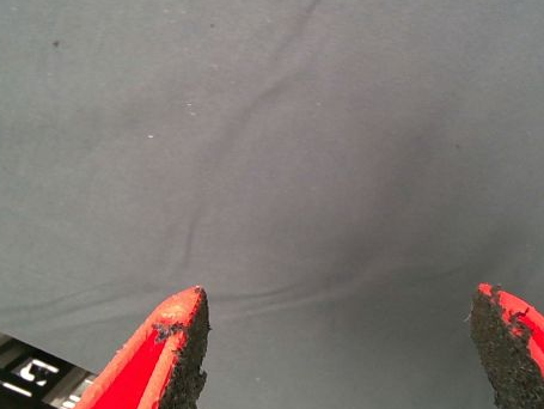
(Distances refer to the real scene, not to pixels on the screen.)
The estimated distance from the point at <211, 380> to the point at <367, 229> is 0.117 m.
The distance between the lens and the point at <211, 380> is 0.247 m.
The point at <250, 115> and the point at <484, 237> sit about 0.121 m from each other.
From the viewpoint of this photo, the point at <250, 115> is 0.204 m away.
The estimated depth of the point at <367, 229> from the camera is 0.214 m.
